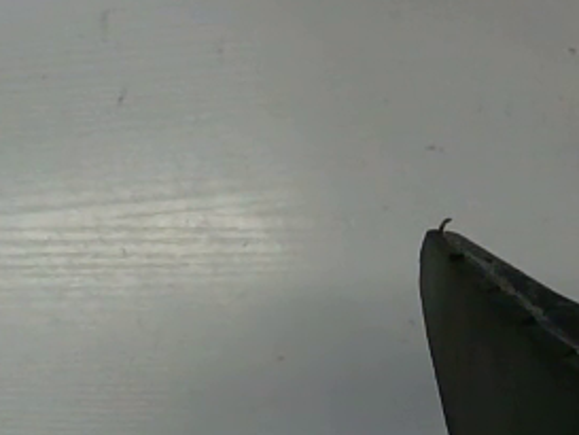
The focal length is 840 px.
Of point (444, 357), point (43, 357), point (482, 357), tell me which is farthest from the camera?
point (43, 357)

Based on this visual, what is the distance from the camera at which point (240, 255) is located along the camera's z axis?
0.37 m

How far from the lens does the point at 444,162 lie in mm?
377

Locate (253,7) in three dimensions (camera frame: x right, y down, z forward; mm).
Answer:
(-17, -98, 380)

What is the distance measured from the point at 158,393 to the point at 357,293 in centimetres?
9.7

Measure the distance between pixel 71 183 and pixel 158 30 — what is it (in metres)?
0.08

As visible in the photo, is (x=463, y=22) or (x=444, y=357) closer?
(x=444, y=357)

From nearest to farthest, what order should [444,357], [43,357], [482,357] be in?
[482,357] → [444,357] → [43,357]

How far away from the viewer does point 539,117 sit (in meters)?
0.38

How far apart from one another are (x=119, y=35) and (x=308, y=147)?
102 millimetres

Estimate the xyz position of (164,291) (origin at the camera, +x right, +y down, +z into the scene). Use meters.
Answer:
(-0.056, 0.032, 0.369)

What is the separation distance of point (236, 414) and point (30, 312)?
0.10 meters

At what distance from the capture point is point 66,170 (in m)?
0.37

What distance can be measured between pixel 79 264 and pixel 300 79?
0.13 m

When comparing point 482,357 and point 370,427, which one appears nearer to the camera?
point 482,357

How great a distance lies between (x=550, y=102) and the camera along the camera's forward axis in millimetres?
381

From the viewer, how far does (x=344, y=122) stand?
0.38 m

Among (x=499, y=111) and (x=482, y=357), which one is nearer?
(x=482, y=357)

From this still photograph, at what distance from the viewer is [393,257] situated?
0.37 m

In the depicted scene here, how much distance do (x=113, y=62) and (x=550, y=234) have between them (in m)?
0.21

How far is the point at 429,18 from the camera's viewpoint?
38.2 centimetres

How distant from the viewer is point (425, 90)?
380 millimetres

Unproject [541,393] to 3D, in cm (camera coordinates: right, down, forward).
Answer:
(2.8, 1.9, 9.6)
